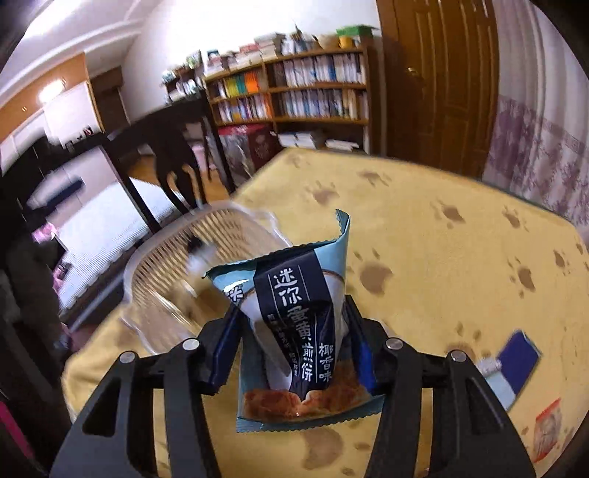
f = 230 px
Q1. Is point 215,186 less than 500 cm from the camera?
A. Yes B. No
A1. A.

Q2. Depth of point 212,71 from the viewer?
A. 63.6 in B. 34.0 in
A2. A.

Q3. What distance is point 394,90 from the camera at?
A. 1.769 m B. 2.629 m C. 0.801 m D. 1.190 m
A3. D.

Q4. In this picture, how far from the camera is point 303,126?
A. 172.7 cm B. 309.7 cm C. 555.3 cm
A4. A.

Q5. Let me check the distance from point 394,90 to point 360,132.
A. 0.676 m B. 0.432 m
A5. B.

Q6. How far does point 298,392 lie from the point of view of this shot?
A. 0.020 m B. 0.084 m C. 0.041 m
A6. B.

